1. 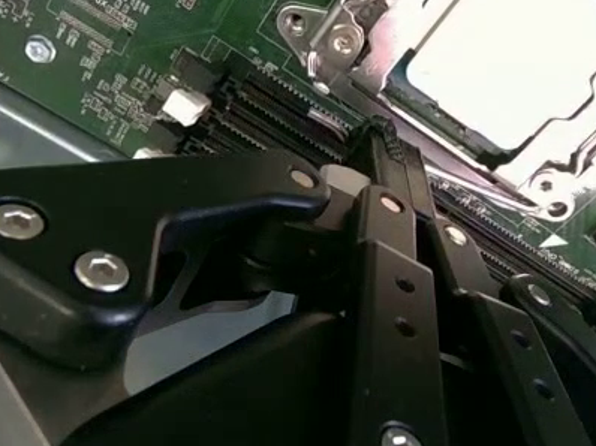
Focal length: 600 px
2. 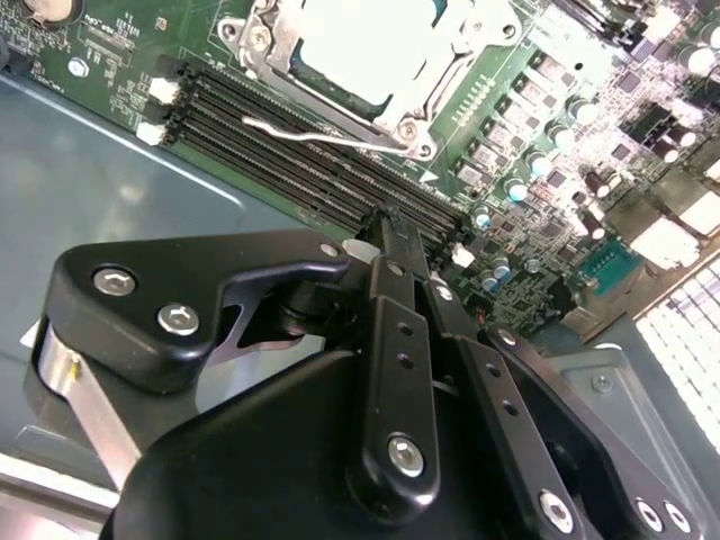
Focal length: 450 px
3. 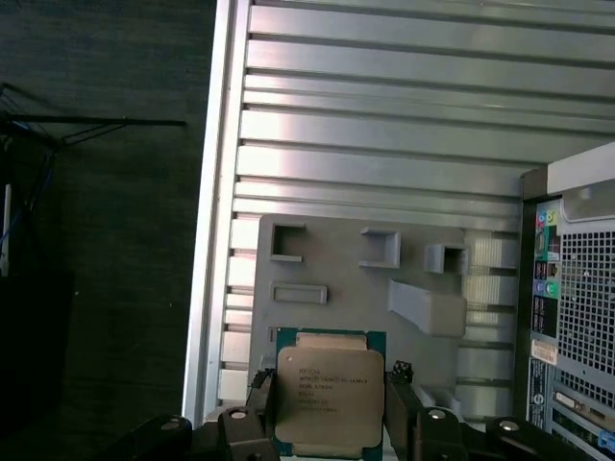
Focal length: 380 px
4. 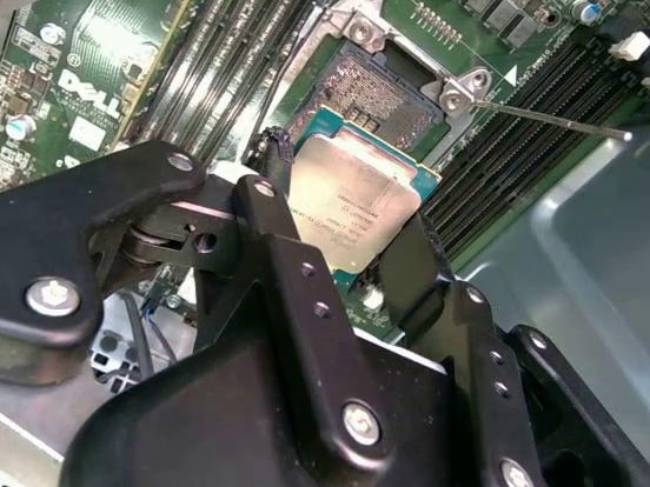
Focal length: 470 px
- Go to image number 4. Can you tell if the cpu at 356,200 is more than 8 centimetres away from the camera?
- Yes
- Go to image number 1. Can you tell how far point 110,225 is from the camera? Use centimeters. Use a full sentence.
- Point 110,225 has a depth from the camera of 8.4 centimetres.
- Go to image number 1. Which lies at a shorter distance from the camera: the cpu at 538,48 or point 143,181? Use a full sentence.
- Of the cpu at 538,48 and point 143,181, the lower depth value goes to point 143,181.
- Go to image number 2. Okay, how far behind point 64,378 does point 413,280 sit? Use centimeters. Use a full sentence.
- Measured from the camera, point 413,280 sits behind point 64,378 by 4.7 centimetres.
